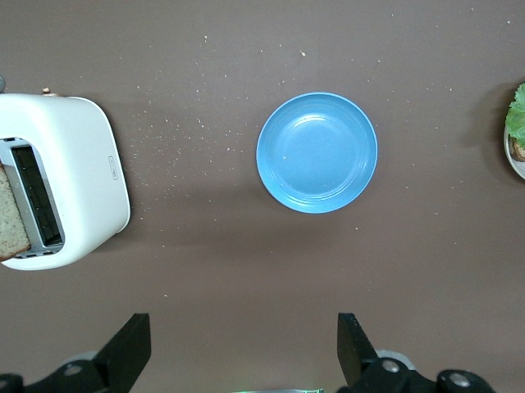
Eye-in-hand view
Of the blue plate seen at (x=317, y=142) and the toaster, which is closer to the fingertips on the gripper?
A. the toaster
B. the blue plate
A
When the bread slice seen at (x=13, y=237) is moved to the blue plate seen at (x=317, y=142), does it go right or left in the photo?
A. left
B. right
B
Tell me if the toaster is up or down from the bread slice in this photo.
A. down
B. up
B
